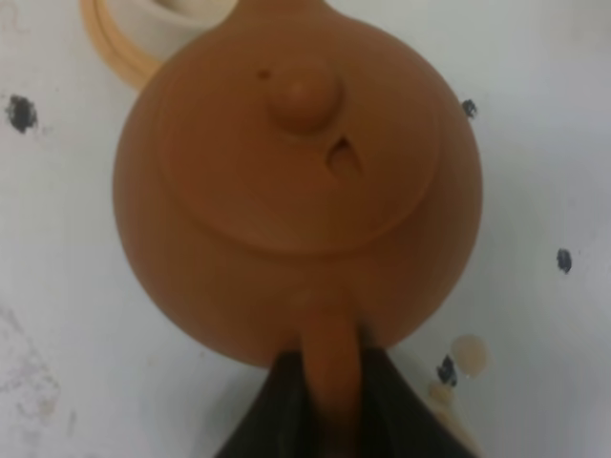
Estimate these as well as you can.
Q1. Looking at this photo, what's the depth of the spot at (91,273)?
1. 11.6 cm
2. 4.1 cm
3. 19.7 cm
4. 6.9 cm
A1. 3

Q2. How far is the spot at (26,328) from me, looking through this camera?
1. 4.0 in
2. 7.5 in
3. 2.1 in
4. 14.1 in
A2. 2

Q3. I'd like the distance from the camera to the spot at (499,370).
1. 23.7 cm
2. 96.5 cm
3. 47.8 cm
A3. 1

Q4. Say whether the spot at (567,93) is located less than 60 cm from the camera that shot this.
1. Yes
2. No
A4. 1

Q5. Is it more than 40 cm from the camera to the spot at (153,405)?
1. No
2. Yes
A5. 1

